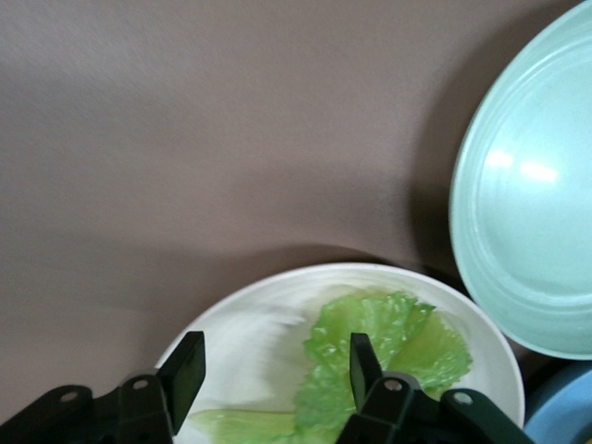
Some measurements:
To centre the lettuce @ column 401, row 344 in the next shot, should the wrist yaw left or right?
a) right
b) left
a
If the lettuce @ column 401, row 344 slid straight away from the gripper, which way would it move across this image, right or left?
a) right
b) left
a
